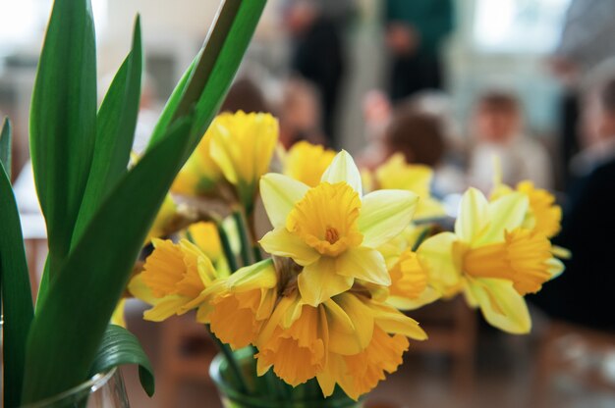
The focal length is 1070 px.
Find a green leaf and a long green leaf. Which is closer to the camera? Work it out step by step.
Green leaf: at (114, 131), depth: about 62.1 cm
Long green leaf: at (97, 274), depth: about 52.7 cm
Compare the depths: 52.7 < 62.1
Closer to the camera: long green leaf
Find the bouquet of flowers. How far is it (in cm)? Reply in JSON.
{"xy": [335, 261], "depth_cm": 59.0}
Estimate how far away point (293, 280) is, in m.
0.598
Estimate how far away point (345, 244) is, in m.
0.583
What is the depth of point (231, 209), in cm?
74.0
